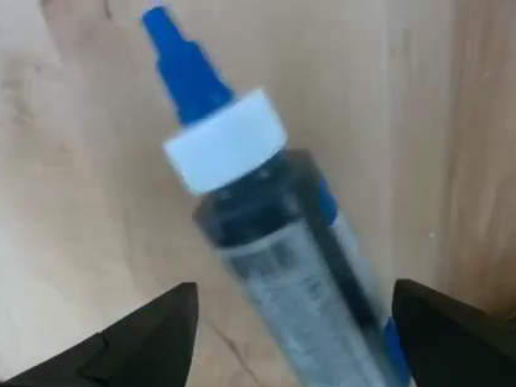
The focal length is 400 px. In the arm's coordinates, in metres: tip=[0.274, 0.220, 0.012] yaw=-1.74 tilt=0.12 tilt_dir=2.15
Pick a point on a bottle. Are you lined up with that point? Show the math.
Bottle: at (256, 181)
Where the gripper would land: (300, 296)
Error right in the picture ≈ -0.011 m
Error up in the picture ≈ 0.035 m
Picture right, in the arm's axes = (cos(yaw), sin(yaw)) = (cos(-1.74), sin(-1.74)) = (-0.168, -0.986)
Picture up, in the arm's axes = (-sin(yaw), cos(yaw)) = (0.986, -0.168)
Move = error right × picture right + error up × picture up = -0.011 × (-0.168, -0.986) + 0.035 × (0.986, -0.168) = (0.036, 0.005) m
Goal = tip + move = (0.274, 0.220) + (0.036, 0.005) = (0.310, 0.225) m
Length of the move = √(0.036² + 0.005²) = 0.036 m
Lined up (within 0.02 m)? 0.036 ≥ 0.02, so no
